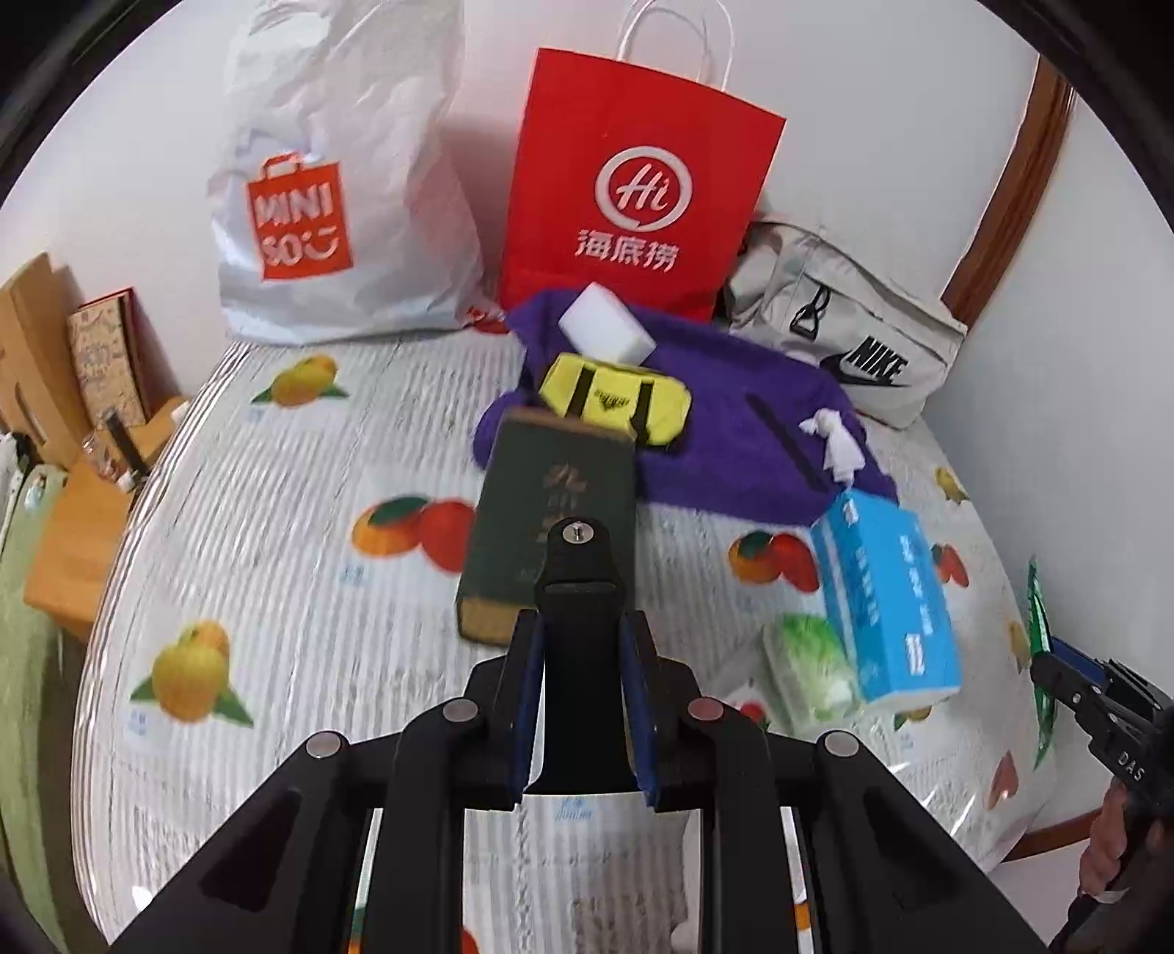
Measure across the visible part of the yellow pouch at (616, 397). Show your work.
Actual span ≈ 11.0 cm
Edge pixels: (545, 373), (686, 422)
Span in the image = sqrt((686 - 545)^2 + (422 - 373)^2) = 149 px
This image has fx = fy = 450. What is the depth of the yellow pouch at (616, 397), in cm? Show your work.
Depth = focal length * actual span / span in the image = 450 * 11.0 / 149 = 33.2 cm
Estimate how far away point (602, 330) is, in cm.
36.1
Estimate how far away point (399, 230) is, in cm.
26.1
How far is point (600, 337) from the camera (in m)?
0.36
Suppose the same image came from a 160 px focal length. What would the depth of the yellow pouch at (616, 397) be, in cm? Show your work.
Depth = focal length * actual span / span in the image = 160 * 11.0 / 149 = 11.8 cm
